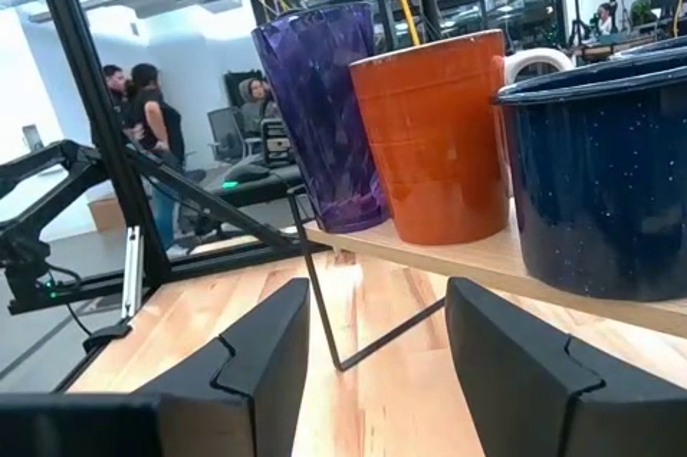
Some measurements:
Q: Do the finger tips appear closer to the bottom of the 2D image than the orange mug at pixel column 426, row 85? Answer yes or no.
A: Yes.
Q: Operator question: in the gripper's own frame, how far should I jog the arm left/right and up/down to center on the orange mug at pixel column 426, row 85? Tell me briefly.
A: It's 0.036 m right and 0.032 m up.
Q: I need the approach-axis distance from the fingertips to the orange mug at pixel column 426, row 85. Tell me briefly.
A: About 0.173 m.
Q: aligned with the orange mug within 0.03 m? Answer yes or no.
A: no
